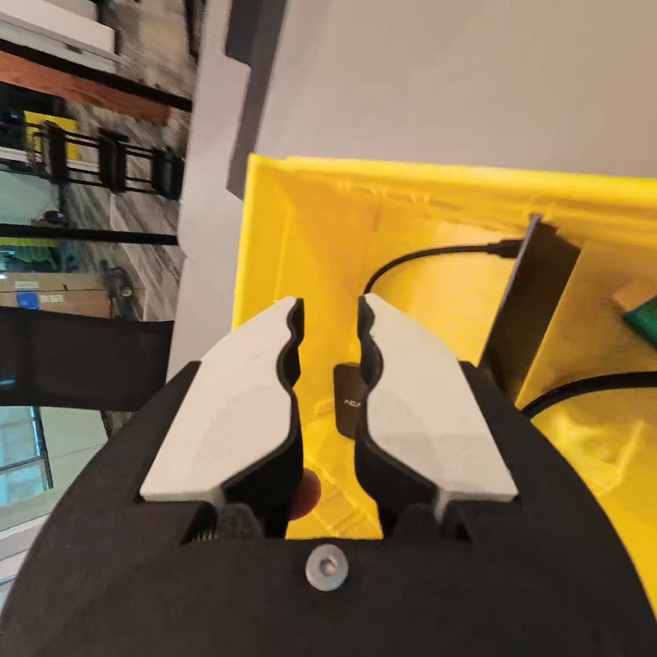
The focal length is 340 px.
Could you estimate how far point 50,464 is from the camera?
429.8 cm

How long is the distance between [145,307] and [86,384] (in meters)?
2.427

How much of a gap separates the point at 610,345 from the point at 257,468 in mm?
176

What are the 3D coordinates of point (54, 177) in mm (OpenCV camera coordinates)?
(-1380, -757, 1737)

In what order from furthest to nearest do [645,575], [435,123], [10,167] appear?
[10,167] → [435,123] → [645,575]

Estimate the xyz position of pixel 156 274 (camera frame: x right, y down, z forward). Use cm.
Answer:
(-140.3, -43.2, 281.6)

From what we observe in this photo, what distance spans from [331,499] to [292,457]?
18.6cm

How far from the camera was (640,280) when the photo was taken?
14.8 cm

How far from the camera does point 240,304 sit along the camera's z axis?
21.7 cm

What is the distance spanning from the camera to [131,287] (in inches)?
134.67

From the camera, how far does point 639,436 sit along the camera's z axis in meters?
0.158

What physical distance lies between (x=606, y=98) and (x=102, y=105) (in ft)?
8.838

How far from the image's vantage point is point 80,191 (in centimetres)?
491.5

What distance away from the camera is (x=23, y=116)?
4879mm

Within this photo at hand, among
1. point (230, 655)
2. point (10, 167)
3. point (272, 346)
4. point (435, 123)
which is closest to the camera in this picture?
point (230, 655)

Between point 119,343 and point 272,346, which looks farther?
point 119,343

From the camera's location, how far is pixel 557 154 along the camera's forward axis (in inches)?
6.83

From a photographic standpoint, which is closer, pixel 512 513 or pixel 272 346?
pixel 512 513

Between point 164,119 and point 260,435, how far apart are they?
2.807m

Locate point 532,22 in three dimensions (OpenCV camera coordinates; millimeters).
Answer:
(104, -156, 176)

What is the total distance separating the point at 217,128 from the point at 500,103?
1.172ft

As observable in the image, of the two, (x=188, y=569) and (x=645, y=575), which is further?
(x=645, y=575)

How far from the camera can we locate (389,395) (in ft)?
0.270
